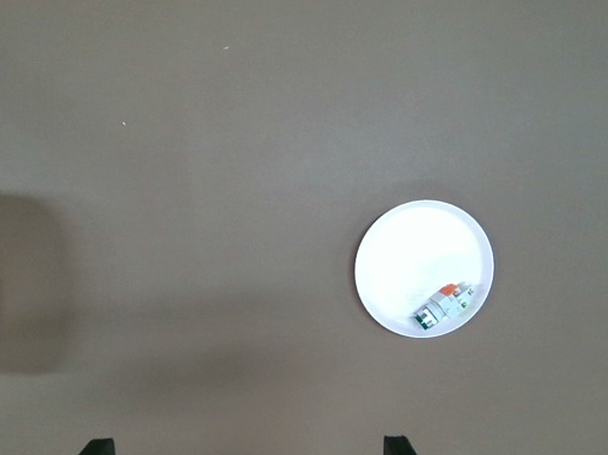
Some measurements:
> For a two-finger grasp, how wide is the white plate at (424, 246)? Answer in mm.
184 mm.
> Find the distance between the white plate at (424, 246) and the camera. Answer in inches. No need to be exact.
24 in.
